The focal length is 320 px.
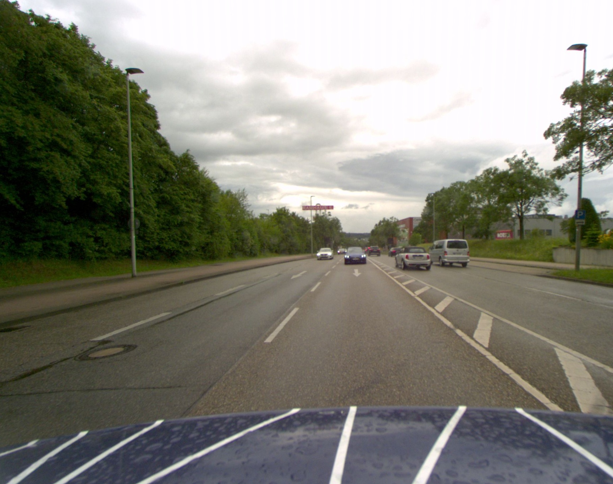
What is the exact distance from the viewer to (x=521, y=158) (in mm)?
33485

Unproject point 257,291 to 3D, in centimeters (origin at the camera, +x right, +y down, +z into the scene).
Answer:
(-175, 192, 1279)

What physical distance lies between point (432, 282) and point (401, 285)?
1.85 metres

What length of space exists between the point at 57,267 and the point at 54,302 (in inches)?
362

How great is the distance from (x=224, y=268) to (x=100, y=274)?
7105 millimetres

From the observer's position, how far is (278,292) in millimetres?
12463

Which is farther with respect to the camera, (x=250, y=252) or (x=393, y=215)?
(x=393, y=215)

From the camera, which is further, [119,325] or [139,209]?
[139,209]

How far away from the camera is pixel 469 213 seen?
5098 cm

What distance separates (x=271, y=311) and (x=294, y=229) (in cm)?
6227

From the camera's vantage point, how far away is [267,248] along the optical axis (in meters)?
53.7

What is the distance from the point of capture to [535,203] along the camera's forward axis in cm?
3362

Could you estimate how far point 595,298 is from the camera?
8316 mm

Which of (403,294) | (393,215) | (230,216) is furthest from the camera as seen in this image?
(393,215)

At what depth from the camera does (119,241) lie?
73.8 feet

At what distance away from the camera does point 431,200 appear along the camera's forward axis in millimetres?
62461

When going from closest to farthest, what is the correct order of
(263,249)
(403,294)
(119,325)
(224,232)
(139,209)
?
(119,325)
(403,294)
(139,209)
(224,232)
(263,249)

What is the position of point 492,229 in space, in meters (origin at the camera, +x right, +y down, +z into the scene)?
(26.62, -1.76, 42.47)

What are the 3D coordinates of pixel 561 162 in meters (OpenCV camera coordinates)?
(8.74, -2.73, 9.85)

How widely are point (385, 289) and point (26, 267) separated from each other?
17478mm

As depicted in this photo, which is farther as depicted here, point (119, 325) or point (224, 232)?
point (224, 232)

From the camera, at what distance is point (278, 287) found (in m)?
13.5

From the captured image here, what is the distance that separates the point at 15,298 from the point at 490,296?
15.3m
